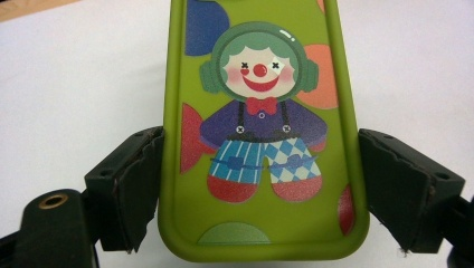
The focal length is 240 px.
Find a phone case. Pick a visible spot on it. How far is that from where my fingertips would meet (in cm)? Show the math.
Where the fingertips would meet: at (257, 150), depth ≈ 11.4 cm
Phone case: at (262, 195), depth ≈ 8.0 cm
Forward = object depth - fingertip depth = 8.0 - 11.4 = -3.4 cm
Right of the fingertips ≈ -0.1 cm
Down from the fingertips ≈ 1.3 cm
Straight-line distance = √(forward² + right² + down²) = √((-3.4)² + (-0.1)² + 1.3²) = 3.6 cm
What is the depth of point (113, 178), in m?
0.061
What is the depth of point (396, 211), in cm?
6.9
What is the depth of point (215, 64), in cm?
9.2
